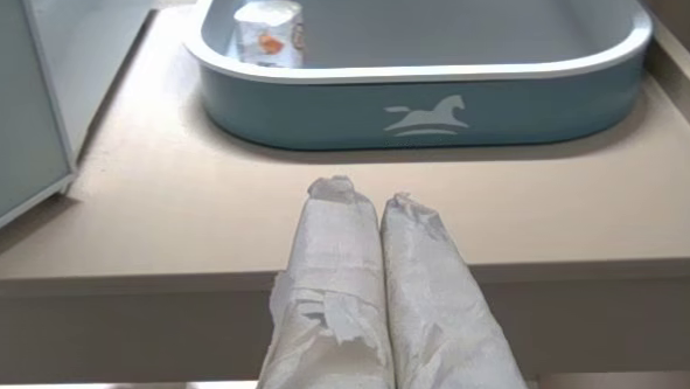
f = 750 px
Between pixel (74,269) and pixel (464,27), the one lying at greater depth is pixel (464,27).
Straight-line distance, pixel (86,278) to pixel (74,269): 1.1cm.
From the viewpoint of this photo, pixel (86,278) is 44.3cm away.
Looking at pixel (378,49) and pixel (206,165), the one further back is pixel (378,49).
Pixel (621,332) is at a depth of 48.2cm.
Pixel (420,73) is at a depth of 51.9cm.
